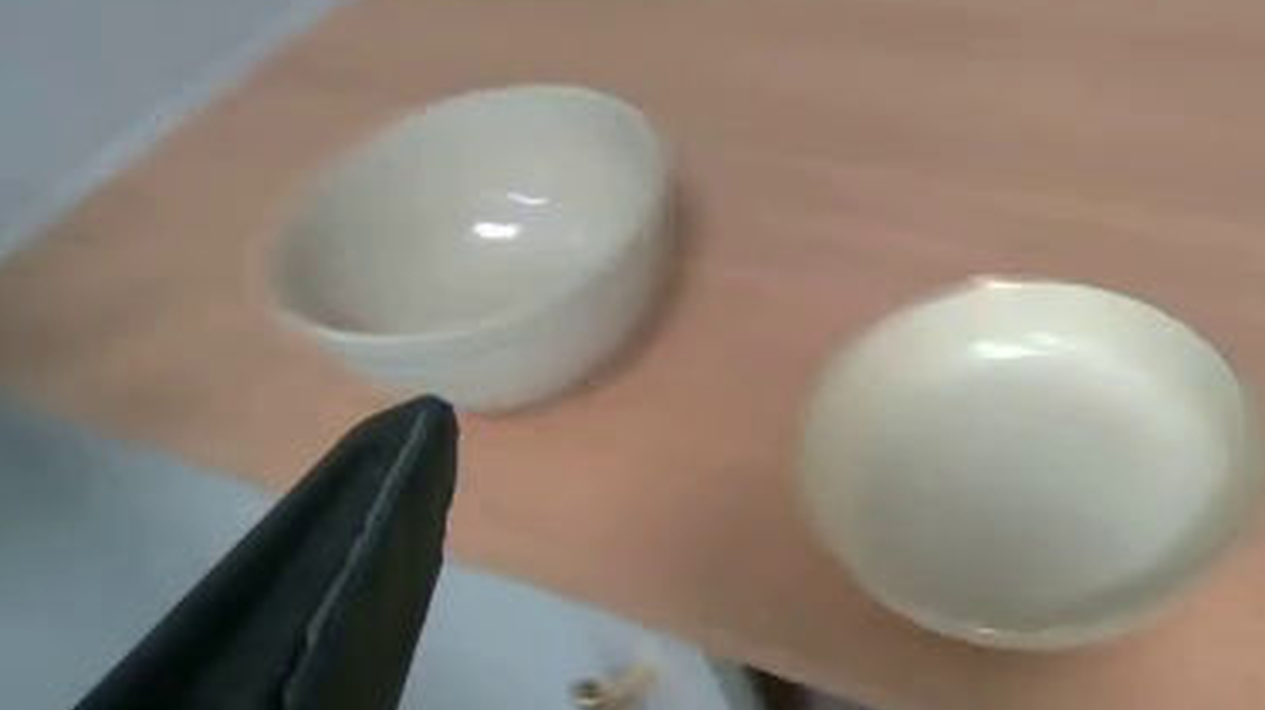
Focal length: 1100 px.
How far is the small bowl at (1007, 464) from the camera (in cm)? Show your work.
Actual size ~ 14.4 cm
Endpoints: (799, 464), (1259, 464)
Apparent size = 1259 - 799 = 460 px
Depth = focal length * actual size / apparent size = 1100 * 14.4 / 460 = 34.4 cm
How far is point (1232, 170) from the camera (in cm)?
46.1
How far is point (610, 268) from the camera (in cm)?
38.2
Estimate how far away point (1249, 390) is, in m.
0.386
